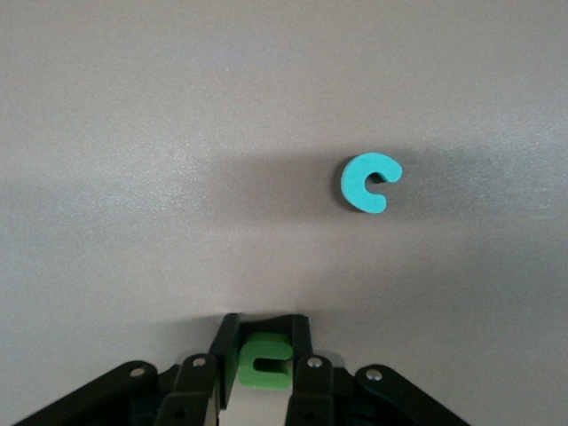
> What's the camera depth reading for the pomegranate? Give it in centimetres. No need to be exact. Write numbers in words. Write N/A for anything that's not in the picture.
N/A
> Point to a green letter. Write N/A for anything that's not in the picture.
[265, 362]
